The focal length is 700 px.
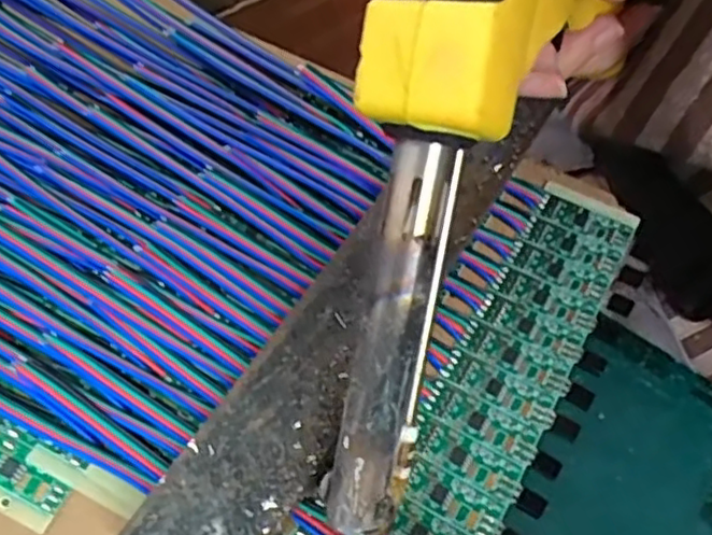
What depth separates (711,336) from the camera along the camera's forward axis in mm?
281

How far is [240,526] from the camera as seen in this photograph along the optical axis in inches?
6.34

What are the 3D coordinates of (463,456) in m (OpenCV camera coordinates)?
(0.029, 0.053, 0.195)

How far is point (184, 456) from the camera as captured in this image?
0.549 feet

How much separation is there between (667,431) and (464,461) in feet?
0.285

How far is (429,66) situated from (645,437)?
0.164 metres

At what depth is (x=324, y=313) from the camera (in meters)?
0.195

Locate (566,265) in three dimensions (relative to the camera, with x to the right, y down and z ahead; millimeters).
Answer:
(68, 0, 234)

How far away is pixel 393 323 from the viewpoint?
0.146 m

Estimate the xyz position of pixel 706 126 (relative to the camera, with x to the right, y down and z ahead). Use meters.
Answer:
(0.103, -0.042, 0.215)

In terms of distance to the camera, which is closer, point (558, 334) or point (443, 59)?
point (443, 59)

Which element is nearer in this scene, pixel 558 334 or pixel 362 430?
pixel 362 430

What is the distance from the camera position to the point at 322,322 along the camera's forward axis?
19.4 cm

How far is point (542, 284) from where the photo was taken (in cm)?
22.9

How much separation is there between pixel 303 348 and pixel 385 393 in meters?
0.046

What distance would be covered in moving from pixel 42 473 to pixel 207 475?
0.050 metres

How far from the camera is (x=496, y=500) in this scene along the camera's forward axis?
18.8 centimetres

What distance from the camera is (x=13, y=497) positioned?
177 mm

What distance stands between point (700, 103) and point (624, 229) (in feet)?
0.159

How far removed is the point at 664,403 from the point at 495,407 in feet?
0.254
